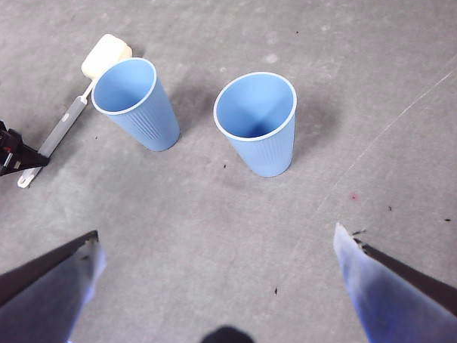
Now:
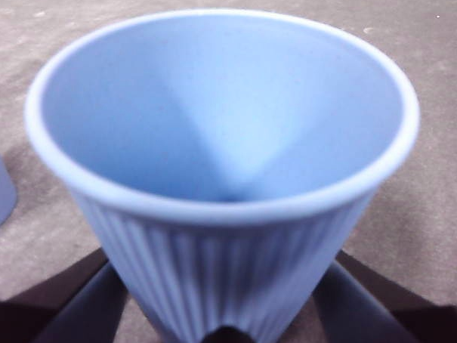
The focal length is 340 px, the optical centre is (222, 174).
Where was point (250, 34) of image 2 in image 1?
[271, 77]
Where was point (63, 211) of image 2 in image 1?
[200, 129]
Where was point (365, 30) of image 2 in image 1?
out of view
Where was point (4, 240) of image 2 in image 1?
[182, 144]
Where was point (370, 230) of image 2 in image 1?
[327, 124]
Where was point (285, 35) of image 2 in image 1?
[281, 78]
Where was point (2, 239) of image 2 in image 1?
[181, 144]
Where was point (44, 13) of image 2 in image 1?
out of view
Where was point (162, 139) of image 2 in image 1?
[247, 107]
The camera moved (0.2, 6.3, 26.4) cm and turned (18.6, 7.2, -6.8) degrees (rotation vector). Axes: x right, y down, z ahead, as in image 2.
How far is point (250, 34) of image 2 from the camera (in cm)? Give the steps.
Same point in image 1: (271, 77)
Lens distortion: small
Corrected for the turn = (271, 77) rotated by (-18.6, -7.2, 6.8) degrees = (231, 194)
Shift in y = 194 - 34 = 160 px
Pixels from centre = 194 - 174 = 20 px
Depth = (focal length · move down - pixels from centre · move ahead) / shift = (340 · 6.3 - 20 · 26.4) / 160 = (2142 - 528) / 160 = 1614 / 160 = 10.1 cm
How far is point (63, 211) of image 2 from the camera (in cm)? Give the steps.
Same point in image 1: (200, 129)
Lens distortion: small
Corrected for the turn = (200, 129) rotated by (-18.6, -7.2, 6.8) degrees = (155, 236)
Shift in x = 155 - 63 = 92 px
Pixels from centre = 155 - 222 = -67 px
Depth = (focal length · move right - pixels from centre · move ahead) / shift = (340 · 0.2 - (-67) · 26.4) / 92 = (68 - (-1768.8)) / 92 = 1836.8 / 92 = 20.0 cm
